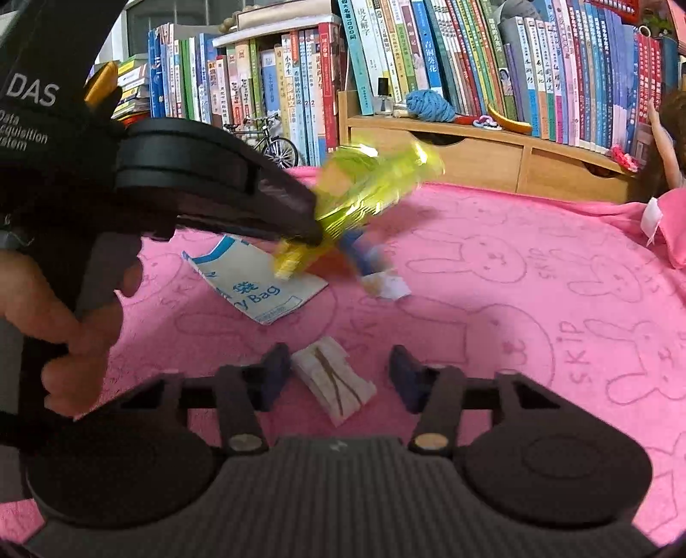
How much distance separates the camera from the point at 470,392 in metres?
0.078

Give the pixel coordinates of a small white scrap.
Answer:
(388,286)

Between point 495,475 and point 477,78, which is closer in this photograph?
point 495,475

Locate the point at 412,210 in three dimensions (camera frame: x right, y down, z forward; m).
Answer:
(0.073, -0.067, 0.319)

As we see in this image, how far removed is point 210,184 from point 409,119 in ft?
1.221

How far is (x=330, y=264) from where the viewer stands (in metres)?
0.239

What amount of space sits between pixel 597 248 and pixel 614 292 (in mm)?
77

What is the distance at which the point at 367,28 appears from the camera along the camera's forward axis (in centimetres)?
34.8

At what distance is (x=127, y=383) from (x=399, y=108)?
440 mm

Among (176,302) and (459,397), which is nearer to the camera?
(459,397)

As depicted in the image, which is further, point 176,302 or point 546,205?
point 546,205

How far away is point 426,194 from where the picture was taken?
0.355 m

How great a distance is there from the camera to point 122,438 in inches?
1.85

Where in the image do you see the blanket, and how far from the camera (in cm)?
[515,279], 21.5 cm

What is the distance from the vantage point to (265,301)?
20.2 centimetres

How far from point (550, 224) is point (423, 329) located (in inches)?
8.94

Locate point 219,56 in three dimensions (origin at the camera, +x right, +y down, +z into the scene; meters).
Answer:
(-0.189, -0.341, 0.385)

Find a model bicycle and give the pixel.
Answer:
(266, 137)

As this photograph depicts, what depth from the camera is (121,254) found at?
101 mm

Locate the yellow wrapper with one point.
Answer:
[369, 189]

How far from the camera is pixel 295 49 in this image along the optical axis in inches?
14.52
